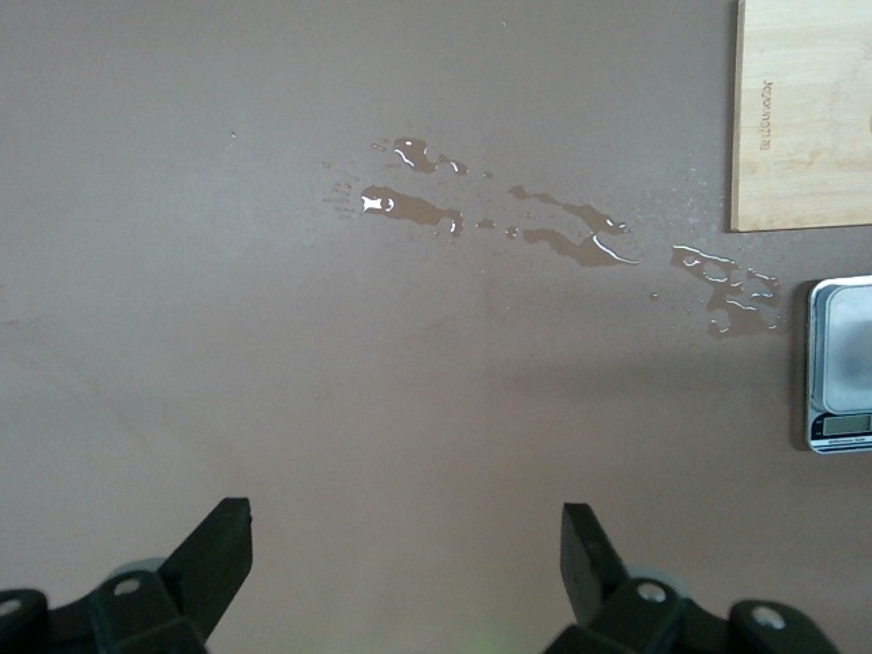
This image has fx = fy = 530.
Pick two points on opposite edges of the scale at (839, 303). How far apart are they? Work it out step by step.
Actual size ≈ 20.2 cm
Edges: (839, 278), (839, 451)
Size in pixels = 451 - 278 = 173 px
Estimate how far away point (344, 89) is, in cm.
56.8
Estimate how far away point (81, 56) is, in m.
0.565
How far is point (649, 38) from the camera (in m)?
0.556
